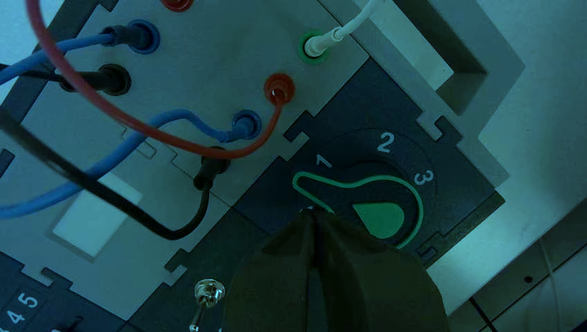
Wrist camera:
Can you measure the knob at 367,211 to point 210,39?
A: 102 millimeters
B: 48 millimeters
A
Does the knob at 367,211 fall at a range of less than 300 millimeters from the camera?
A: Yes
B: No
A
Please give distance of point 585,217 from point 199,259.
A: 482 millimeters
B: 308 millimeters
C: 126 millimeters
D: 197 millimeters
A
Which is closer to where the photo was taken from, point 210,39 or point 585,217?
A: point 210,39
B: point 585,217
A
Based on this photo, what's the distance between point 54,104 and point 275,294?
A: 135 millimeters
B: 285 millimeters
A
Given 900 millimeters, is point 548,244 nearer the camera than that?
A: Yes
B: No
A
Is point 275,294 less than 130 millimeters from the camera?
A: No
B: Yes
B
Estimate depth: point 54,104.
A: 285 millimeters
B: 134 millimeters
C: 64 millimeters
B
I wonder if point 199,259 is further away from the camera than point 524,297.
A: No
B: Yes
A
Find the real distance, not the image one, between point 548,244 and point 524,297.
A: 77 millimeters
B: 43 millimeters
A
